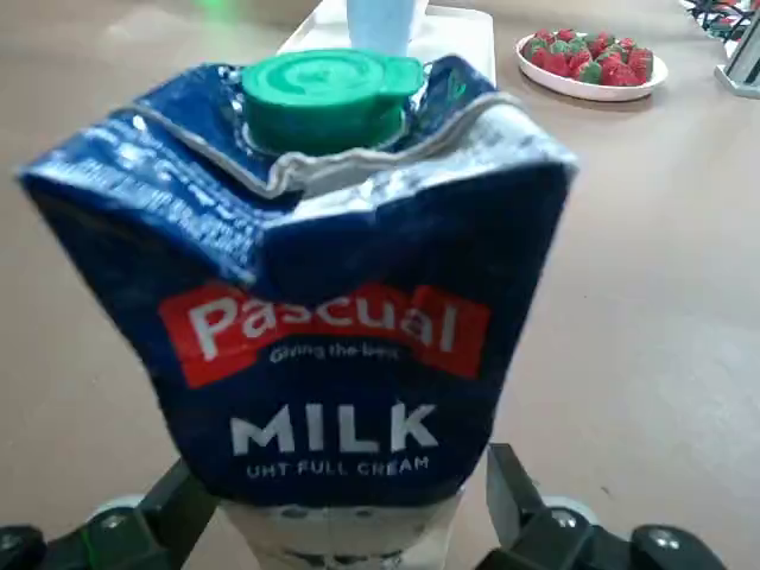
**Going by the picture from the wrist, should the gripper shift up or shift down to point at the blue milk carton @ (346,322)?**
Up, in the image.

**Guess how far the blue milk carton @ (346,322) is from the lens.**
3.1 in from the camera.

